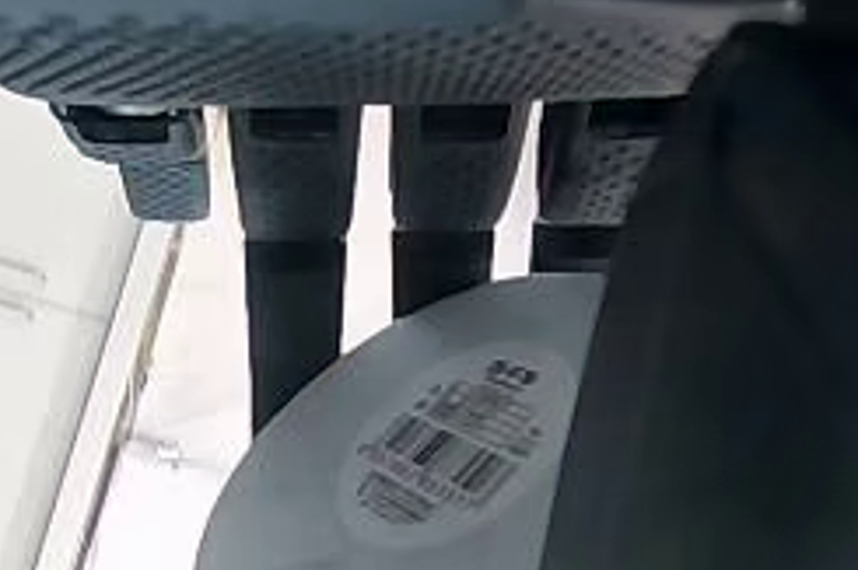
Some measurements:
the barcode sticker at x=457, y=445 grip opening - 30 mm
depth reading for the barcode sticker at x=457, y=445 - 115 mm
